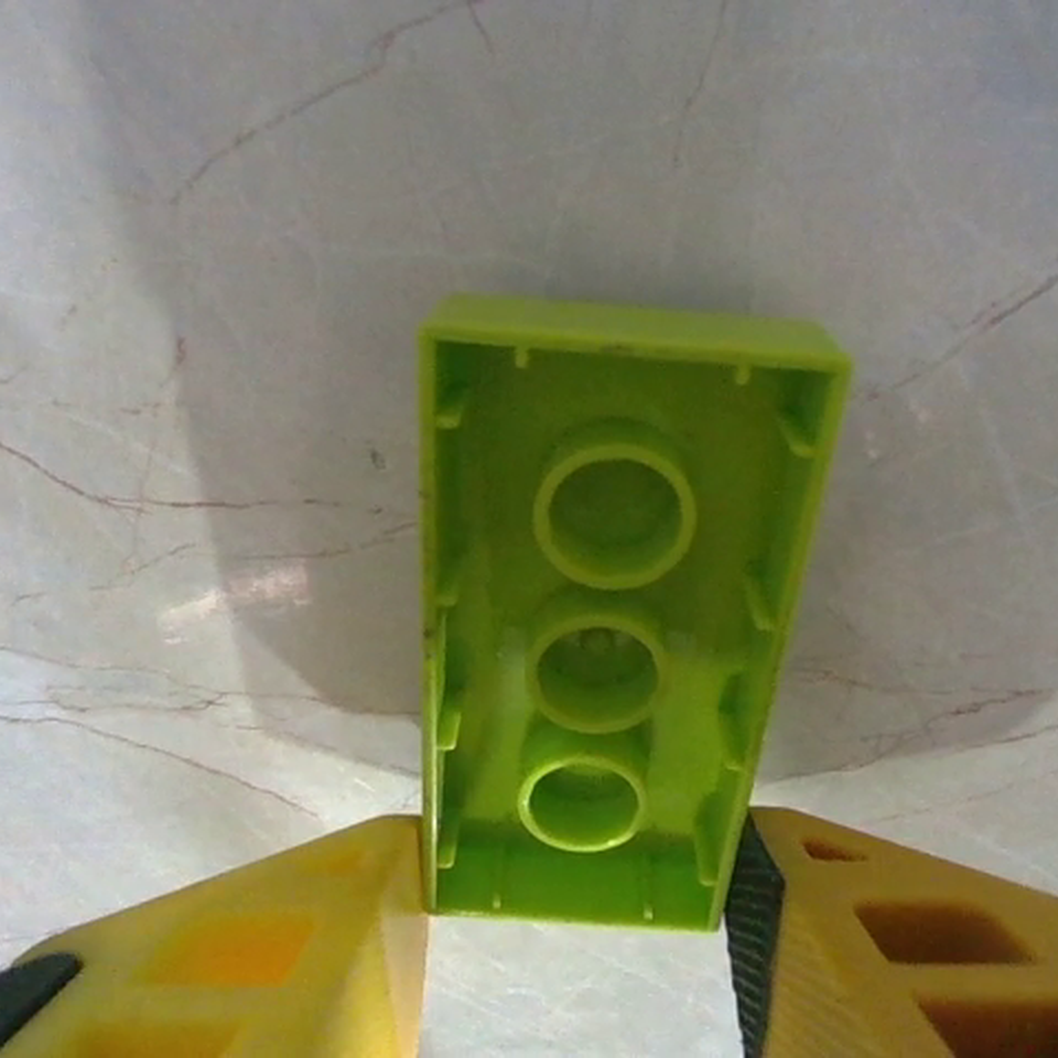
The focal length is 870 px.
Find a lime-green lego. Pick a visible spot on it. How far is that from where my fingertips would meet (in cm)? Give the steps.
Where the fingertips would meet: at (581, 858), depth ≈ 9.3 cm
Lime-green lego: at (624, 461), depth ≈ 7.5 cm
Forward = object depth - fingertip depth = 7.5 - 9.3 = -1.8 cm
Right of the fingertips ≈ 0.3 cm
Down from the fingertips ≈ -4.1 cm
Straight-line distance = √(forward² + right² + down²) = √((-1.8)² + 0.3² + (-4.1)²) = 4.5 cm
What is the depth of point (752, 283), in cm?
7.4
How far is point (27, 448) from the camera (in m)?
0.082
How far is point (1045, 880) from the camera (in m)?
0.108
